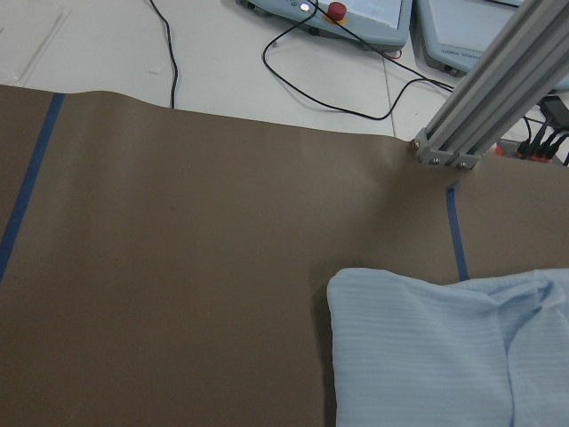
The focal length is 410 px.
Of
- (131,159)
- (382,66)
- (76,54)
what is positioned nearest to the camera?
(131,159)

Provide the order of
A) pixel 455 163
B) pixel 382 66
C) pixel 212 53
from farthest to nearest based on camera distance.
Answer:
pixel 382 66
pixel 212 53
pixel 455 163

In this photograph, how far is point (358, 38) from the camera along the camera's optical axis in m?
0.648

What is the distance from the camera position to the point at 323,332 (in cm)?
33.8

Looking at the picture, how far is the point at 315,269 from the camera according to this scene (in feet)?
1.190

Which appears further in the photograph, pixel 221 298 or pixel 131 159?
pixel 131 159

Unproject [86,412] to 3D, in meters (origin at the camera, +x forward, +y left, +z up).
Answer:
(0.279, 0.134, -0.133)

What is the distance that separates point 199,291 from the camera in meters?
0.334

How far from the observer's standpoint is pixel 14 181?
1.135ft

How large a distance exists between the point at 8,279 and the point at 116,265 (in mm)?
76

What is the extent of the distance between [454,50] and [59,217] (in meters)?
0.638

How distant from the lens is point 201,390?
30.0 cm

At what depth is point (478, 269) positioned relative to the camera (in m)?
0.398

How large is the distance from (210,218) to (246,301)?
0.266 feet

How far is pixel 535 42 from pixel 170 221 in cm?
32.5

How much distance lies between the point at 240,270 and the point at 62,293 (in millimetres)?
136

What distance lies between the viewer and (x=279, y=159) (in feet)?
1.353

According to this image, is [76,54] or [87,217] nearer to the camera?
[87,217]

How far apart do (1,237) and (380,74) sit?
21.98 inches

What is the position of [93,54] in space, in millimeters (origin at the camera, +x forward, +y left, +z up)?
(560, 259, 219)

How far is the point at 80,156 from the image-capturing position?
369 millimetres

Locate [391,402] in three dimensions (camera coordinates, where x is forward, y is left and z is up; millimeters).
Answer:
(322, -83, -146)
